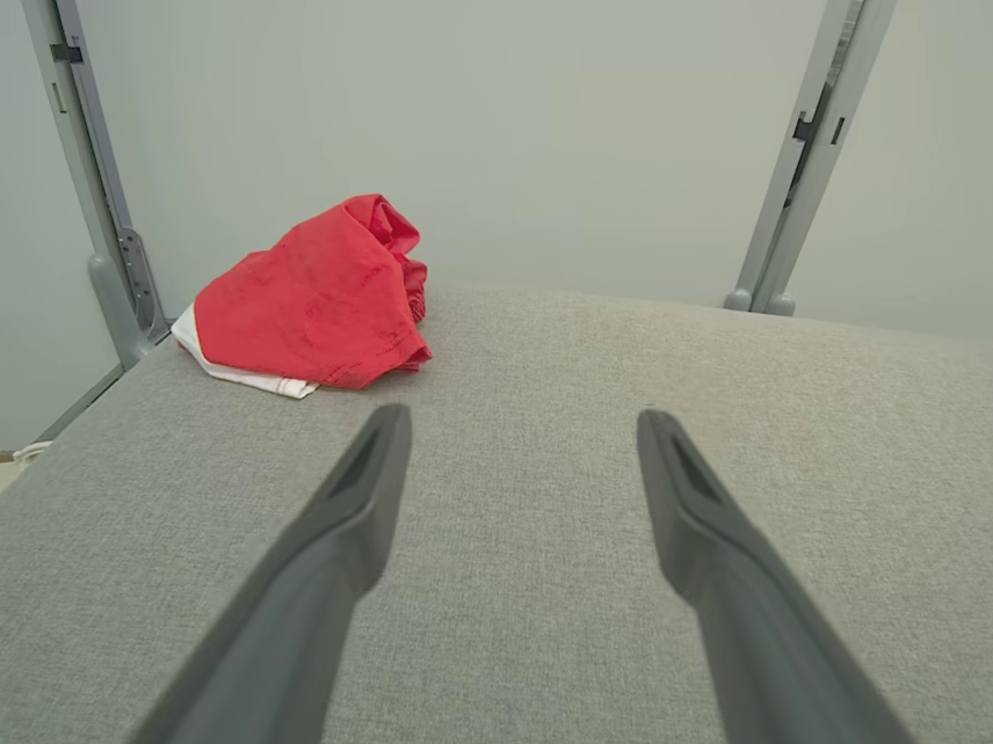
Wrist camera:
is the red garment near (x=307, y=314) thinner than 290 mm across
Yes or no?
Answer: yes
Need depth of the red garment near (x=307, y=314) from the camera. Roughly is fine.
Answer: 379 mm
